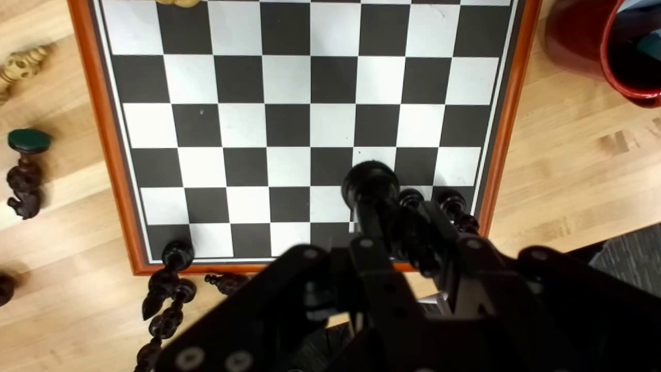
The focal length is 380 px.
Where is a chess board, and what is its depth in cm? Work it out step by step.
Pixel: (289, 125)
Endpoints: (101, 136), (508, 136)
Size in pixels = 508 - 101 = 407 px
Real size ~ 36.8 cm
Depth = focal length * real size / size in pixels = 380 * 36.8 / 407 = 34.4 cm
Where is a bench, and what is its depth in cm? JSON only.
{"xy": [557, 186], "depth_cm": 39.3}
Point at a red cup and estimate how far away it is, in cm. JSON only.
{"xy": [576, 39], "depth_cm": 29.1}
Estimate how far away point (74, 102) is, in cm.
33.7
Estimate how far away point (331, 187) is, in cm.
36.2
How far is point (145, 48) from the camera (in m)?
0.305
